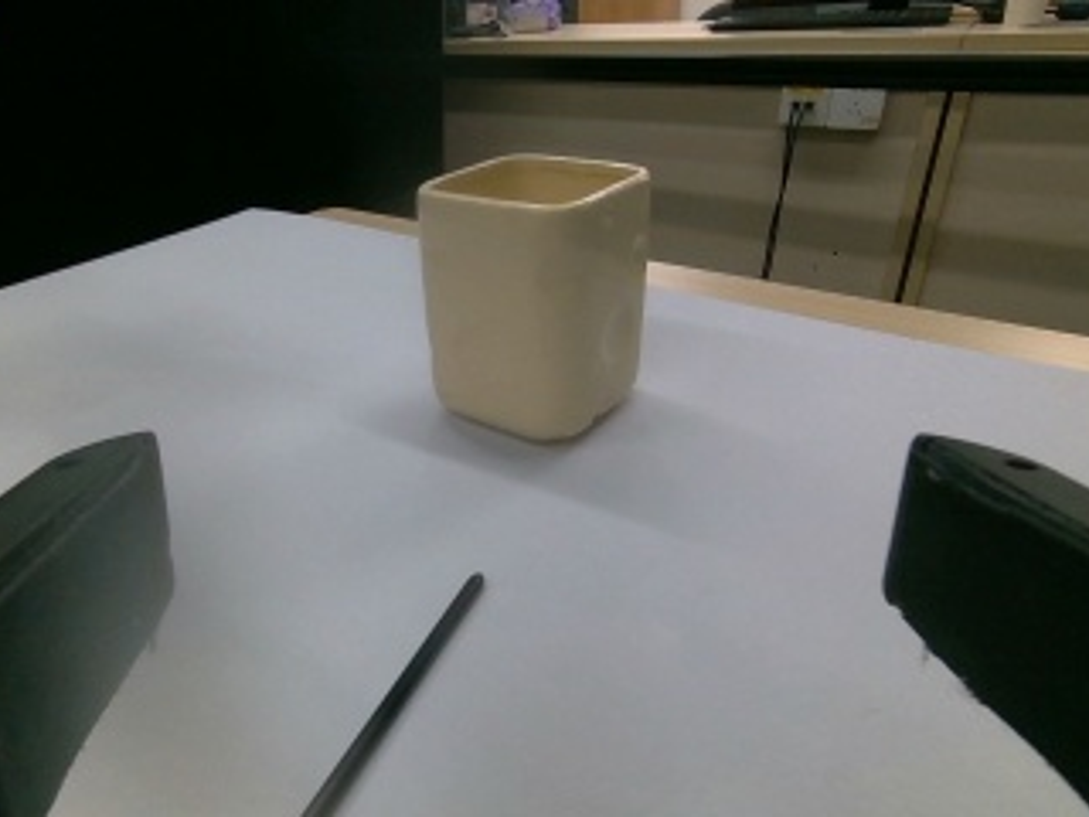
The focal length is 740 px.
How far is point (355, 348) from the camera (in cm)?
44.1
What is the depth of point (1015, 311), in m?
1.29
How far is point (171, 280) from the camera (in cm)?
56.7
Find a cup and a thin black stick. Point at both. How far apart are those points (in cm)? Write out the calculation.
Cup: at (532, 219), depth: about 28.0 cm
Thin black stick: at (352, 764), depth: about 20.3 cm
Difference in the image plane: about 17.9 cm
Depth difference = 28.0 - 20.3 = 7.7 cm
Total distance = sqrt(difference in the image plane^2 + depth difference^2) = sqrt(17.9^2 + 7.7^2) = 19.5 cm
